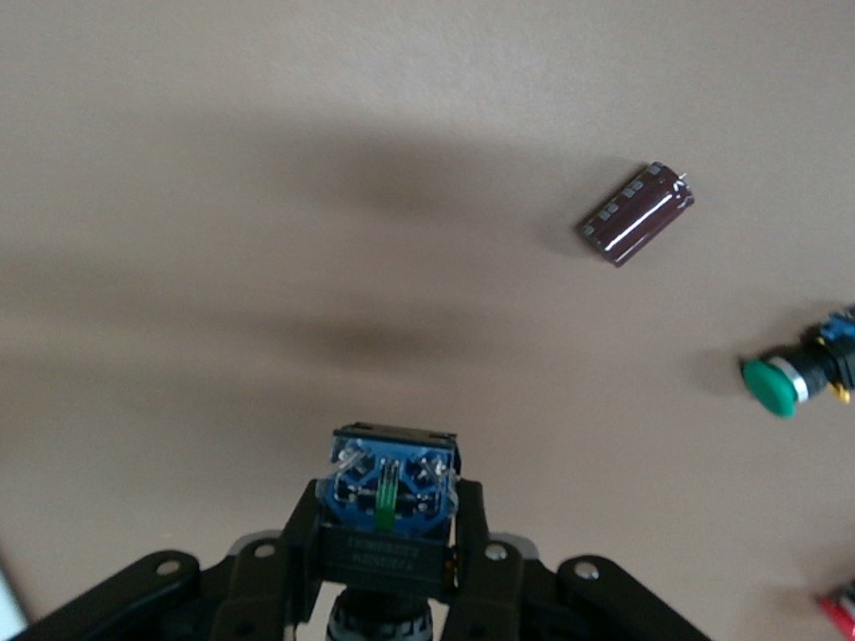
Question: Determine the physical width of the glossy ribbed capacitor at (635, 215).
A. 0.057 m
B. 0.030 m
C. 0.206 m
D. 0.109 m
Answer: B.

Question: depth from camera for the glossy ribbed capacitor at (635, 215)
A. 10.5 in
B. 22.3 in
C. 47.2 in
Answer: A.

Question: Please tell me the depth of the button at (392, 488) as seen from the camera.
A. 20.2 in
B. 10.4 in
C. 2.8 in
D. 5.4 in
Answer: D.

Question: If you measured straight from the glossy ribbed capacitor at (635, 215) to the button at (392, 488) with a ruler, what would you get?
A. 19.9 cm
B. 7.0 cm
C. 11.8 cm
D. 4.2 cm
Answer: A.

